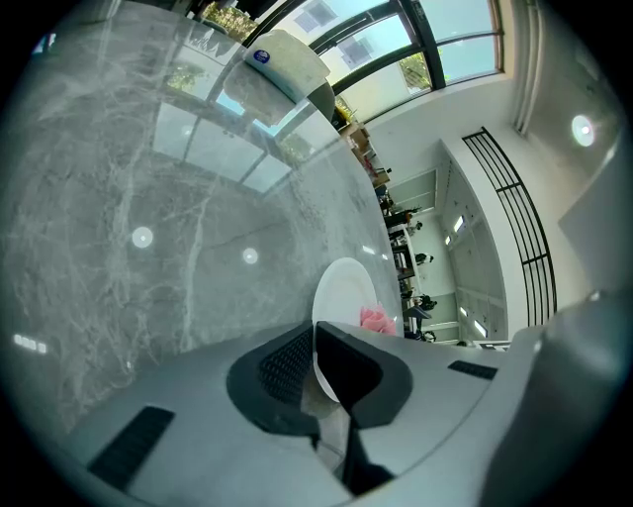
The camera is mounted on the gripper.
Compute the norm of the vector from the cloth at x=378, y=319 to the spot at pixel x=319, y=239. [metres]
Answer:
Approximately 0.120 m.
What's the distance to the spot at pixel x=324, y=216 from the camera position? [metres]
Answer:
Approximately 0.184 m.
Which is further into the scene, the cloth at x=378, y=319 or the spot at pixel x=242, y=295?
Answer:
The cloth at x=378, y=319.
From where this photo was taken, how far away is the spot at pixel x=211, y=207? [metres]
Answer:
Approximately 0.079 m.
